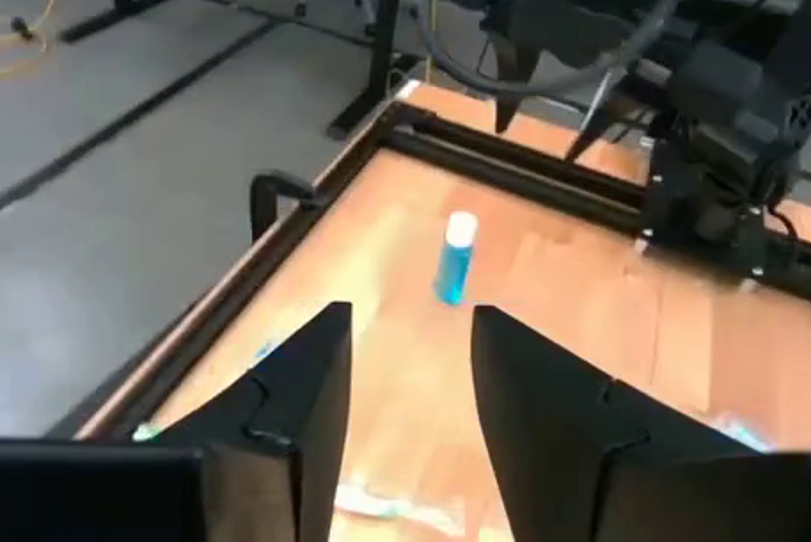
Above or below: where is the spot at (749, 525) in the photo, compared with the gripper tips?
Below.
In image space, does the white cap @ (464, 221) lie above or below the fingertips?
Above.
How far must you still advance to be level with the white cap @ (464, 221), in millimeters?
353 millimeters.
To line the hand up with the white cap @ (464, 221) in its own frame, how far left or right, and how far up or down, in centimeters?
Right 7.7 centimeters; down 10.2 centimeters.
